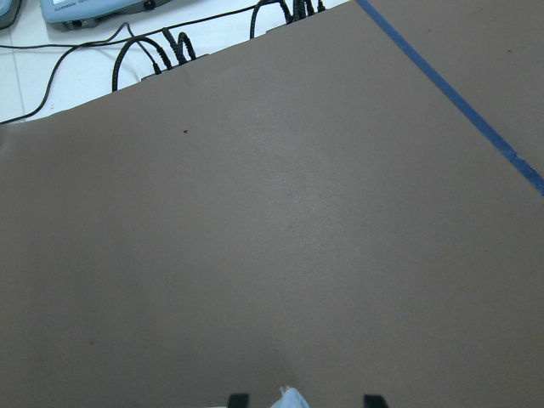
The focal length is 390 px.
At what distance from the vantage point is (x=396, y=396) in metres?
0.224

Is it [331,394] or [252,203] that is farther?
[252,203]

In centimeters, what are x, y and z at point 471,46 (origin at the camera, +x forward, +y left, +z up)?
(35.7, -18.0, 14.2)

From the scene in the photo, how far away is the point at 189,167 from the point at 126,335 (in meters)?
0.132

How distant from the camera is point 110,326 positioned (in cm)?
25.7

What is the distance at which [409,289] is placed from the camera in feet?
0.830

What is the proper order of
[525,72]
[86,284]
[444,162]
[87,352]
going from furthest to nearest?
1. [525,72]
2. [444,162]
3. [86,284]
4. [87,352]

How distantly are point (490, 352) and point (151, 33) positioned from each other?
548mm

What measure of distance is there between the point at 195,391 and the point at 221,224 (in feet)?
0.363

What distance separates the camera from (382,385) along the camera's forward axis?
227 millimetres

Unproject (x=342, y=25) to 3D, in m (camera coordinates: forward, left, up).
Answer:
(0.385, -0.068, 0.174)

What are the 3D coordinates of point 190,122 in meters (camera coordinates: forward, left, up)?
(0.339, 0.071, 0.069)

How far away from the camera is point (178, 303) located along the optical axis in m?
0.261

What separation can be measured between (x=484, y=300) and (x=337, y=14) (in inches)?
11.79

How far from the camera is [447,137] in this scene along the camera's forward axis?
0.309 metres

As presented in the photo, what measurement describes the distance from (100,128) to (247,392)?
0.249 metres

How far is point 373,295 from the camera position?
0.253m

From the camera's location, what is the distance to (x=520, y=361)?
227mm

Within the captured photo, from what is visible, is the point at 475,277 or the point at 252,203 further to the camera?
the point at 252,203

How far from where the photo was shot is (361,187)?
0.293m

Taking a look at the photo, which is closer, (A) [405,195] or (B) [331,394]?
(B) [331,394]

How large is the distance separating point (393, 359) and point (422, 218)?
0.099m

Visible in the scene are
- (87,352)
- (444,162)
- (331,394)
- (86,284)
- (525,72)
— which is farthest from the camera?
(525,72)
